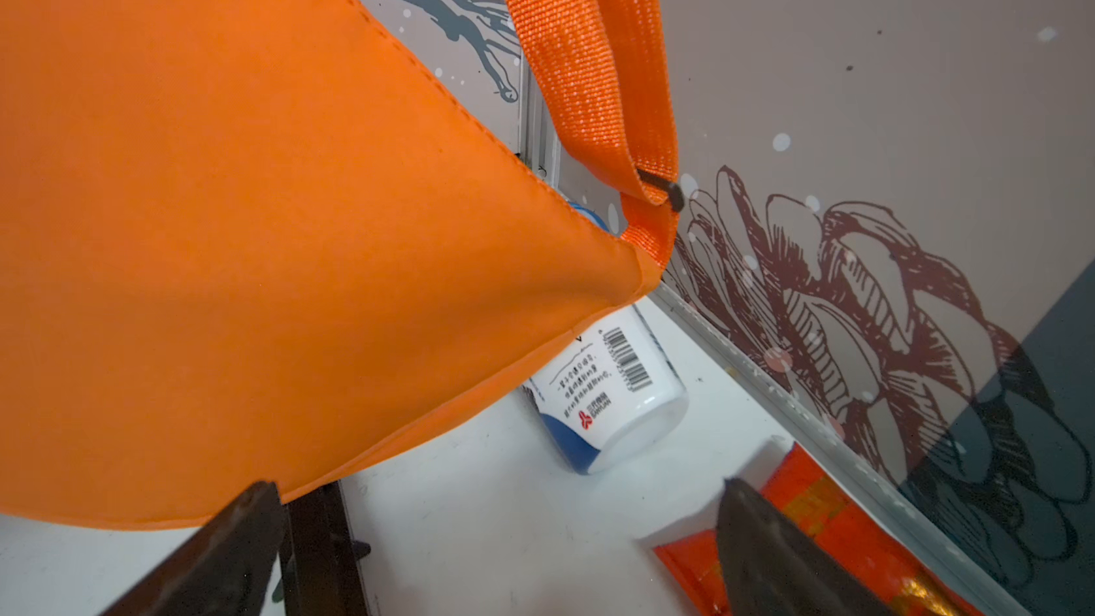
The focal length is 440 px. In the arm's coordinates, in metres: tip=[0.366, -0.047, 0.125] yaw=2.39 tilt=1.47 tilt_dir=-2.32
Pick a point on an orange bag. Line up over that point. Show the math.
Orange bag: at (219, 270)
Spot straight below the gripper: below the picture
Error right in the picture ≈ -0.068 m
Error up in the picture ≈ 0.032 m
Picture right, in the arm's axes = (cos(yaw), sin(yaw)) = (cos(2.39), sin(2.39)) = (-0.731, 0.683)
Picture up, in the arm's axes = (-sin(yaw), cos(yaw)) = (-0.683, -0.731)
Move = error right × picture right + error up × picture up = -0.068 × (-0.731, 0.683) + 0.032 × (-0.683, -0.731) = (0.028, -0.070) m
Target = tip + move = (0.366, -0.047) + (0.028, -0.070) = (0.394, -0.117) m
Length of the move = √(0.028² + (-0.070)²) = 0.075 m
Lined up already (within 0.02 m)? 0.075 ≥ 0.02, so no
